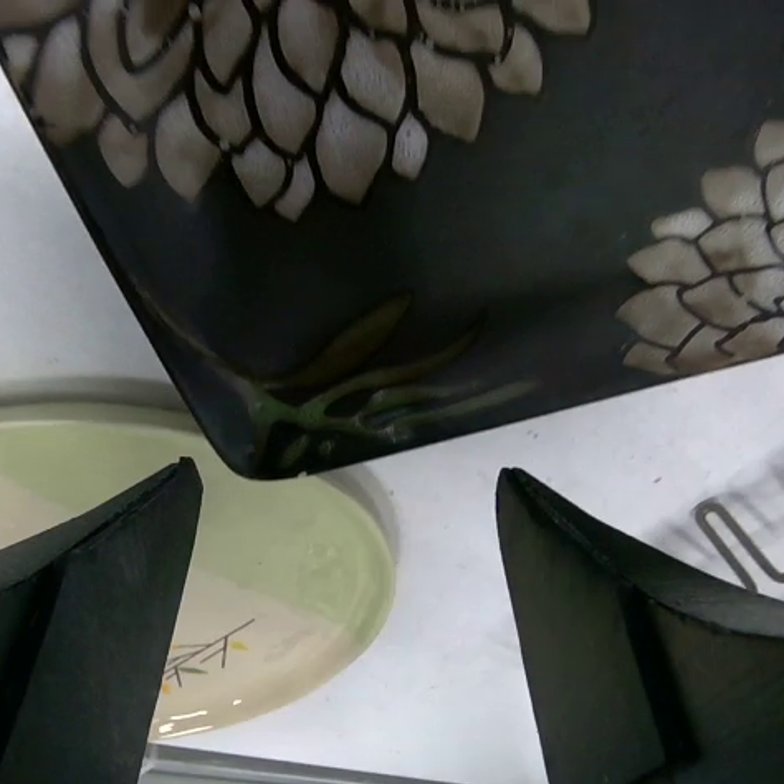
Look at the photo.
Which is the closer one to the gripper tips, the larger cream plate at (x=286, y=596) or the black square floral plate at (x=391, y=224)? The black square floral plate.
